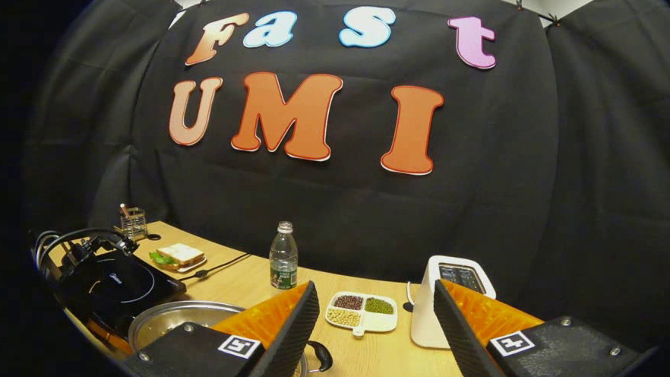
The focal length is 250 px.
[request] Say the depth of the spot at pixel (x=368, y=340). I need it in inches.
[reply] 15.8
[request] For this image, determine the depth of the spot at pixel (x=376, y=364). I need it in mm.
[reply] 333
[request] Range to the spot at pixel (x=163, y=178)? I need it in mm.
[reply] 860
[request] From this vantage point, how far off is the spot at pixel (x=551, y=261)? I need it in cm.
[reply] 57.0
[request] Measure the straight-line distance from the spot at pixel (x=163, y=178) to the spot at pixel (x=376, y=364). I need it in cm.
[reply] 102.6
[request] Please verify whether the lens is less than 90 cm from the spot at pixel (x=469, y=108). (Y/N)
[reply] Y
